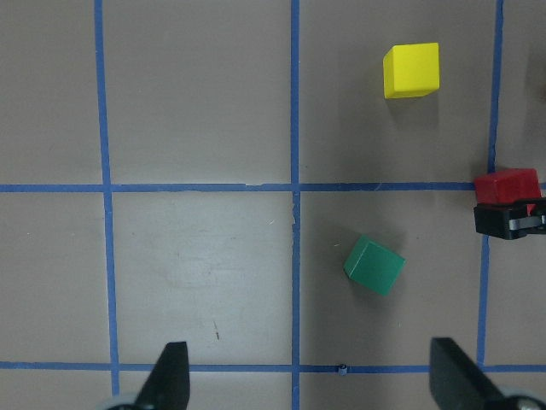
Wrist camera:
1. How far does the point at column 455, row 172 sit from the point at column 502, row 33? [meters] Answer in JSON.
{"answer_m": 0.172}
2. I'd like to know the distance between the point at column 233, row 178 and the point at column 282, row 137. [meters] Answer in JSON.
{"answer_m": 0.081}
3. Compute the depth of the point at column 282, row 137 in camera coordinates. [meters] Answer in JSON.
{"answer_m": 0.491}
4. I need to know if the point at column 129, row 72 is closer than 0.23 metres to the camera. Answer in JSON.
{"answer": false}
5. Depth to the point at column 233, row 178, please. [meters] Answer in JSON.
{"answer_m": 0.497}
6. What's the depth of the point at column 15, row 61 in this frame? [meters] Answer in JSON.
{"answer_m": 0.489}
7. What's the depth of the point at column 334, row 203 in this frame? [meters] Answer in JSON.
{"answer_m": 0.497}
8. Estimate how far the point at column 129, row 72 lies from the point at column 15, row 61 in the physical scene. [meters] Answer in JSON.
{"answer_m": 0.143}
